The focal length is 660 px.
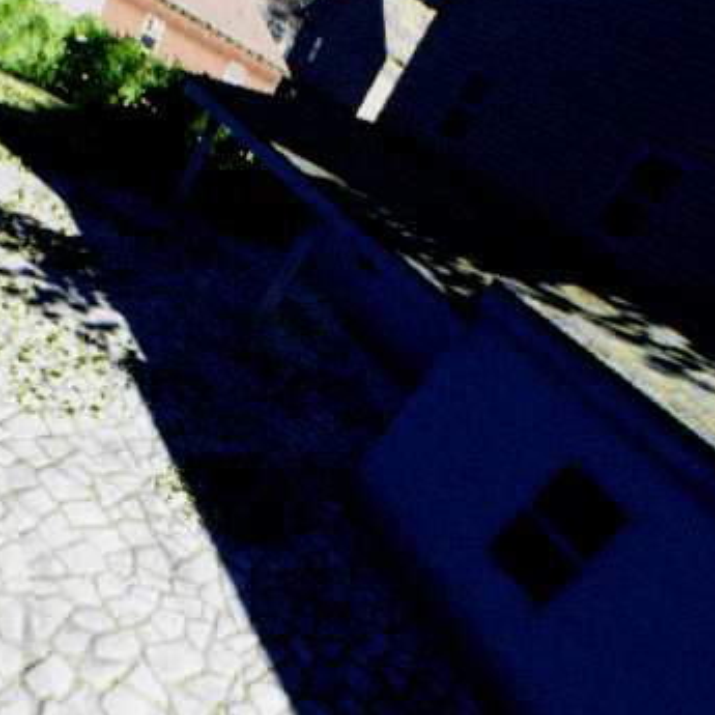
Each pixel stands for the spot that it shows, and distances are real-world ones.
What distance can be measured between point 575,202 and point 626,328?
5.89 metres

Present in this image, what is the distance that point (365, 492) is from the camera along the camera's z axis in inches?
363

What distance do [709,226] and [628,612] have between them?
7702 mm

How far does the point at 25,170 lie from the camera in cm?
1304

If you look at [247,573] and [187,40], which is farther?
[187,40]

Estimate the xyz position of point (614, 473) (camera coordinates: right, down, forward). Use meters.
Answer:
(2.51, 1.22, 7.08)

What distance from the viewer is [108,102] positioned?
822 inches

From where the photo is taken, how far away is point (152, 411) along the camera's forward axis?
8255mm

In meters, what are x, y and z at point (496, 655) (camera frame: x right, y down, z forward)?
(1.51, 3.37, 7.42)

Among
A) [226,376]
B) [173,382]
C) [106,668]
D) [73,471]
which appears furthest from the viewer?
[226,376]

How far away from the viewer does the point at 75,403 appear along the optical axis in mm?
7442

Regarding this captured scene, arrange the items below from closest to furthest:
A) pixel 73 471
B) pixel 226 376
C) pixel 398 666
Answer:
1. pixel 73 471
2. pixel 398 666
3. pixel 226 376

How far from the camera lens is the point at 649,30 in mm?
13709

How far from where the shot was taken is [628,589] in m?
6.72

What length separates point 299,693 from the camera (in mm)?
5681

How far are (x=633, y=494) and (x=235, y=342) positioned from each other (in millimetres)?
7019

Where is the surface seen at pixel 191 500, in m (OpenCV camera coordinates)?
(-1.88, 1.62, 7.12)

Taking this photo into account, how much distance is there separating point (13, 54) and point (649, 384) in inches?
748

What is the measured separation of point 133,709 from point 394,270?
672 cm

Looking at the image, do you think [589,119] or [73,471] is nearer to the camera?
[73,471]

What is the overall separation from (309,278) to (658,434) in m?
12.6

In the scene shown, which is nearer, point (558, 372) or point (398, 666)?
point (398, 666)

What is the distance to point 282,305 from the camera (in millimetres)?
15046
